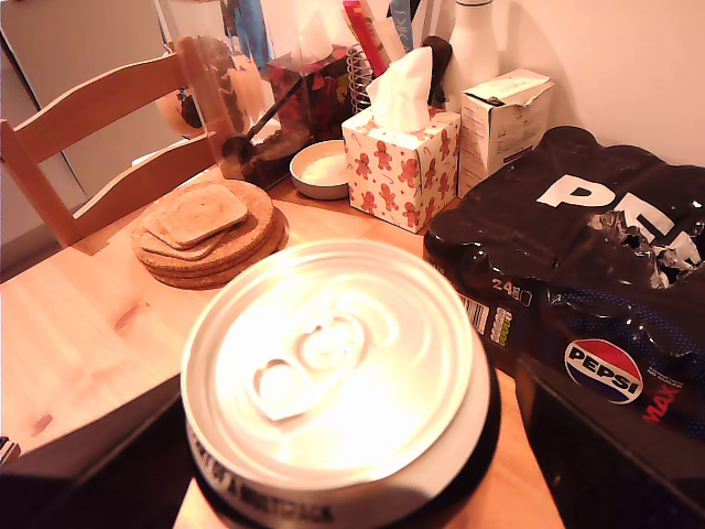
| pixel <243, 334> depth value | 0.103 meters |
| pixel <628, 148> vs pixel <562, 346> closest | pixel <562, 346> |
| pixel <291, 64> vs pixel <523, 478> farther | pixel <291, 64> |
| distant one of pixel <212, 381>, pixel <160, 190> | pixel <160, 190> |
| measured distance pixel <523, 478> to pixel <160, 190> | 0.667 meters |
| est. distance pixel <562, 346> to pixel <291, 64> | 0.592 meters |
